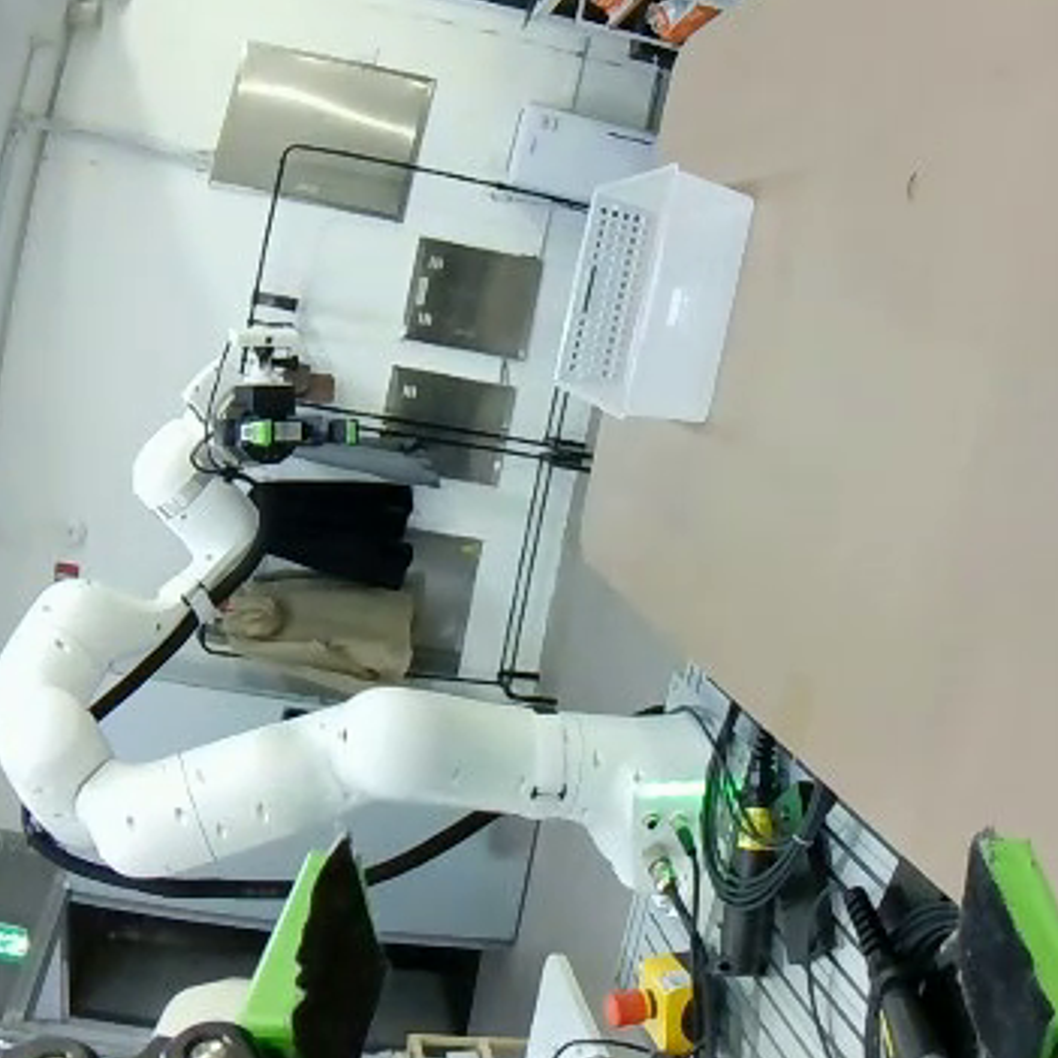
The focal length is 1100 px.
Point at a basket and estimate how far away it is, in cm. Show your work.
Location: (661, 299)
Edges: (629, 416), (678, 171)
Apparent span = sqrt((678 - 629)**2 + (416 - 171)**2) = 250 px
Real span ~ 19.8 cm
Depth = focal length * real span / apparent span = 1100 * 19.8 / 250 = 87.1 cm
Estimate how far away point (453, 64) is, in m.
3.89
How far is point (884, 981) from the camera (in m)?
0.69
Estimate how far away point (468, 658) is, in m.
4.41
